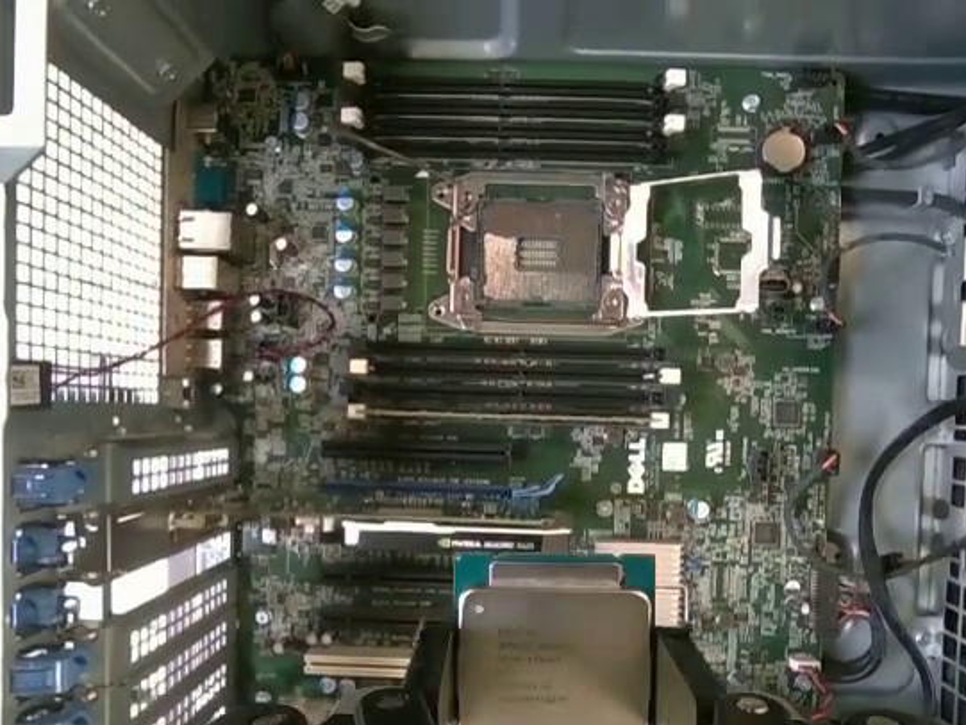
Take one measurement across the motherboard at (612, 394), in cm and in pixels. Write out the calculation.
Real size ≈ 29.2 cm
Opposite edges: (223, 387), (829, 398)
Size in the image = √((829 − 223)² + (398 − 387)²) = 606 px
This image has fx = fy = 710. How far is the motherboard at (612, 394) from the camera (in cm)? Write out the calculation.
Distance = focal length × real size / size in the image = 710 × 29.2 / 606 = 34.2 cm
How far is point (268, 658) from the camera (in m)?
0.34
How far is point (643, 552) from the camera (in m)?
0.33
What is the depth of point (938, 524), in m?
0.35
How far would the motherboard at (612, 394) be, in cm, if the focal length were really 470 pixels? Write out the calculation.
Distance = focal length × real size / size in the image = 470 × 29.2 / 606 = 22.6 cm
